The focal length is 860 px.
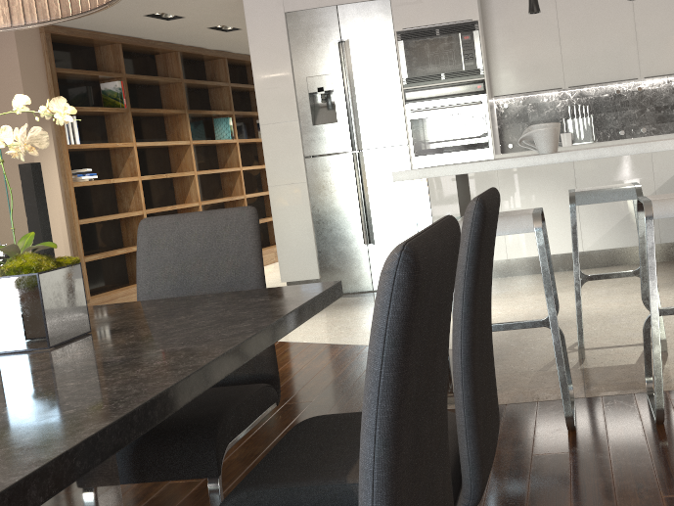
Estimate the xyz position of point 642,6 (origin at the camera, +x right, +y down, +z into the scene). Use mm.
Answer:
(2428, -1974, 6544)

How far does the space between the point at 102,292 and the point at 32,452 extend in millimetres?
7287

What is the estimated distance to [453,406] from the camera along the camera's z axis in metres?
3.59

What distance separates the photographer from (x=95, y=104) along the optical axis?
8362mm

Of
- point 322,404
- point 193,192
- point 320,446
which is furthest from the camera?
point 193,192

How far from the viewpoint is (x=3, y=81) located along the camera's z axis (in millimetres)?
7306

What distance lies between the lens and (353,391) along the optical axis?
409 cm

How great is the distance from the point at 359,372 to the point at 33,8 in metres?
2.98

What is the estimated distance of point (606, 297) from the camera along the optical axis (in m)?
5.44

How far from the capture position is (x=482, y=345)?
1.61 meters

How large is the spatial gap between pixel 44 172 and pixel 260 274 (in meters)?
5.34

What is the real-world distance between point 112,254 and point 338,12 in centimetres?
297

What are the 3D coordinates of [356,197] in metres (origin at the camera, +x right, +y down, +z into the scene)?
(0.16, -0.46, 7.10)

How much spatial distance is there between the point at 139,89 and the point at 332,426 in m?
7.59

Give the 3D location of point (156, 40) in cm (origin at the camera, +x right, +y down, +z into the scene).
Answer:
(-176, -210, 880)

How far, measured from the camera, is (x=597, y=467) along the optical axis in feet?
8.81

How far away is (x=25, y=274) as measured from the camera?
5.83ft

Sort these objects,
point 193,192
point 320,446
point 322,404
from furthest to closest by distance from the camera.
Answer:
point 193,192 > point 322,404 > point 320,446

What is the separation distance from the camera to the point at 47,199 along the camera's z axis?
24.3 ft

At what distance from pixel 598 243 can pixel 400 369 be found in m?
6.14

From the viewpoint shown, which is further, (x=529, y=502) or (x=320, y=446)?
(x=529, y=502)

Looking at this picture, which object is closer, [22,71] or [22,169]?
[22,169]

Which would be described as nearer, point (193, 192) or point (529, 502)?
point (529, 502)
